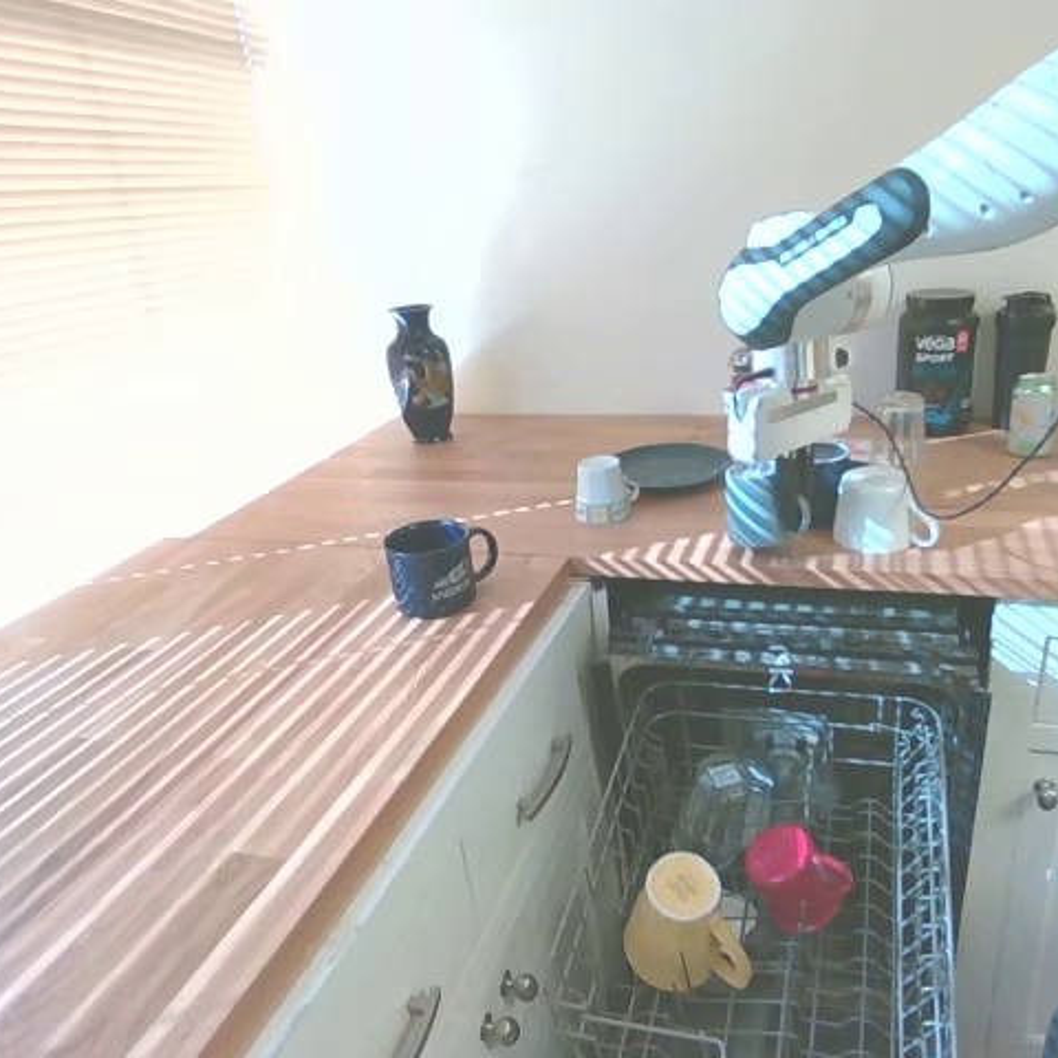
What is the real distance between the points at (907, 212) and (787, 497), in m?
0.41
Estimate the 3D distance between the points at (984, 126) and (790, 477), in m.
0.45
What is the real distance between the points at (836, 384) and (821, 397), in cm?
3.1
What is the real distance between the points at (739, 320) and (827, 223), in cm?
13.2
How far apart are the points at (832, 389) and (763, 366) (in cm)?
11.2
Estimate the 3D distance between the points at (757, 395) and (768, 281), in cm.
15.9
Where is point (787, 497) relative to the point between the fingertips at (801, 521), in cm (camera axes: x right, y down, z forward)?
-1.9, -2.9, -1.5
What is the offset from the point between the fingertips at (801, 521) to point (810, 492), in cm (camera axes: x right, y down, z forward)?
0.8, -3.4, -1.4
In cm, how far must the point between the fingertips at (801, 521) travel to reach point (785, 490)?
4.6
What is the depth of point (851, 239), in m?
0.72
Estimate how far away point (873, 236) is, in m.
0.70
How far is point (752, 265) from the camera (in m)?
0.81
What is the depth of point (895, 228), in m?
0.68
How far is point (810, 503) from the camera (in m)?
1.04
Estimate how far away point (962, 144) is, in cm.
65.0
